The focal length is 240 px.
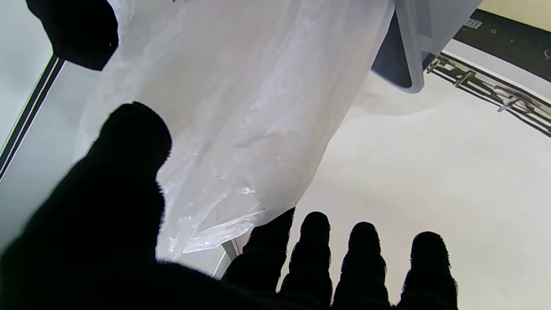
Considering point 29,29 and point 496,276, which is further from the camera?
point 29,29

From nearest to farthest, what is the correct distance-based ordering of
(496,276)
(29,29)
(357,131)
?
(496,276) → (357,131) → (29,29)

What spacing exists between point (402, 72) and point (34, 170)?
154.5 centimetres

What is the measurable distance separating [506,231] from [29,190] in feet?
5.65

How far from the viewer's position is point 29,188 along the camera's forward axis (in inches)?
43.54

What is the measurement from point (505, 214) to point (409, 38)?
34.7 centimetres

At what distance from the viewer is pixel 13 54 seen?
0.88 meters

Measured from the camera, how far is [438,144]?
41.4 centimetres

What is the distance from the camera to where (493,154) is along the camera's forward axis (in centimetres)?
37.9

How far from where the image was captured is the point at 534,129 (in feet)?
1.20

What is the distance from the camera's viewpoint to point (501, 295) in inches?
12.85

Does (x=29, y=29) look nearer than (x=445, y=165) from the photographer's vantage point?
No

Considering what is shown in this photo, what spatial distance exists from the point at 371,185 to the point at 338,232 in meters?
0.10

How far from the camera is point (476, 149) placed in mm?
390

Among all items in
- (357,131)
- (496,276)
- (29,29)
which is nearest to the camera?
(496,276)

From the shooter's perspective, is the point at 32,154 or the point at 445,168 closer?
the point at 445,168

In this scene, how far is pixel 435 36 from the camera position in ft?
0.64

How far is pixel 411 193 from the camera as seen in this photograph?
0.40 m

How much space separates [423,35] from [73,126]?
1486mm

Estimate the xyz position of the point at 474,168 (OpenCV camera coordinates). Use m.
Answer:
(0.319, 0.020, 0.384)

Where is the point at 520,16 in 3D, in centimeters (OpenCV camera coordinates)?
(40.0, -23.3, 37.9)

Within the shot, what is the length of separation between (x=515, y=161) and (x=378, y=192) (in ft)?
0.69

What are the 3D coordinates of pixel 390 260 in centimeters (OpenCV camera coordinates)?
(18.0, 17.0, 38.4)
